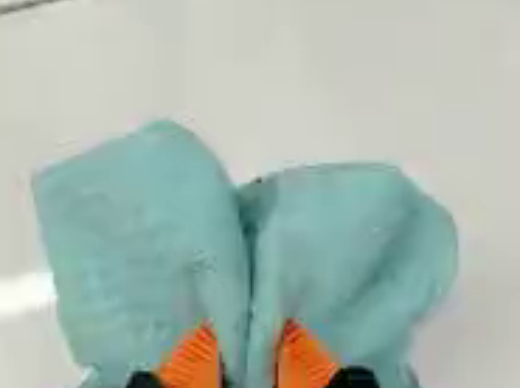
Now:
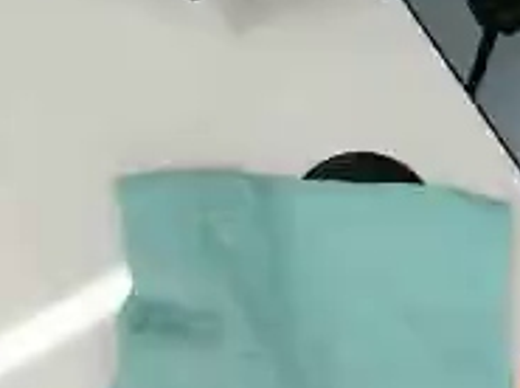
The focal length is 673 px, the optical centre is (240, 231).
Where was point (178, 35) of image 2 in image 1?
out of view
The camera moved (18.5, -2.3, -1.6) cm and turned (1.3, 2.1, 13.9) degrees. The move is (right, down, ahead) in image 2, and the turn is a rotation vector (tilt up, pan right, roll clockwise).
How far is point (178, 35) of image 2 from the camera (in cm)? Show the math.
In image 1: out of view, so can't triangulate
Depth: about 42.9 cm
